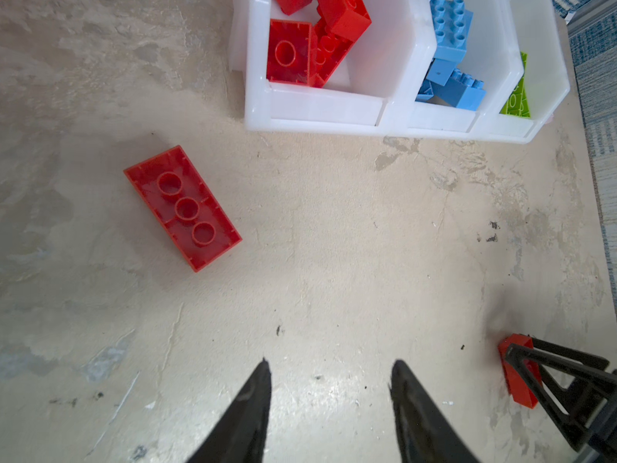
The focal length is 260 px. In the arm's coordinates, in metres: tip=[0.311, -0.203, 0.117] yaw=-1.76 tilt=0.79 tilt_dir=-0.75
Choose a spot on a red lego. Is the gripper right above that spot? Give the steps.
Red lego: pixel (166, 180)
Where the gripper would land: (259, 326)
Error right in the picture ≈ -0.062 m
Error up in the picture ≈ 0.084 m
Picture right, in the arm's axes = (cos(yaw), sin(yaw)) = (cos(-1.76), sin(-1.76)) = (-0.188, -0.982)
Picture up, in the arm's axes = (-sin(yaw), cos(yaw)) = (0.982, -0.188)
Move = error right × picture right + error up × picture up = -0.062 × (-0.188, -0.982) + 0.084 × (0.982, -0.188) = (0.094, 0.045) m
Goal = tip + move = (0.311, -0.203) + (0.094, 0.045) = (0.405, -0.158) m
Length of the move = √(0.094² + 0.045²) = 0.104 m
Lined up (within 0.02 m)? 0.104 ≥ 0.02, so no
